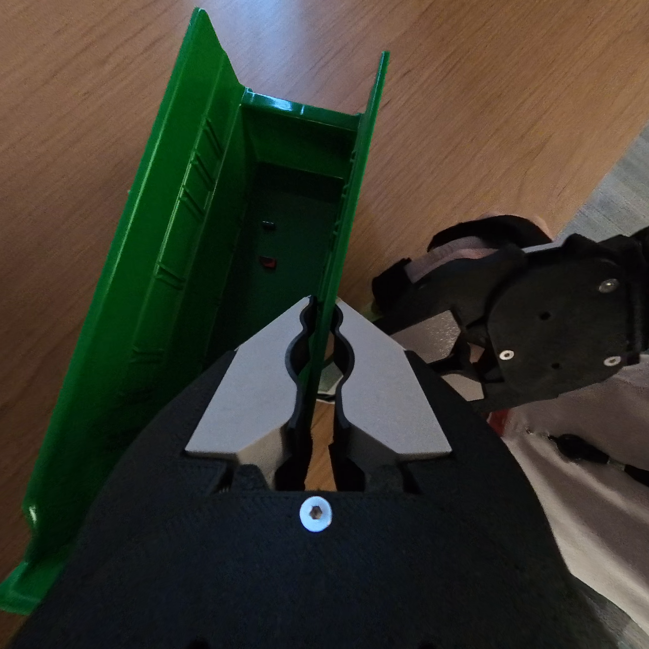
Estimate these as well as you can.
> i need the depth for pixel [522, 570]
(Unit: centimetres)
4.4
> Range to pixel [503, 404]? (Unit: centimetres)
14.6
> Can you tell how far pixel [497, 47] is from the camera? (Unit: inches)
10.5
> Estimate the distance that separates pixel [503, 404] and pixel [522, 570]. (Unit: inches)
4.8
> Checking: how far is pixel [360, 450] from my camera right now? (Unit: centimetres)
7.0
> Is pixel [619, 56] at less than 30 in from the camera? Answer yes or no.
yes
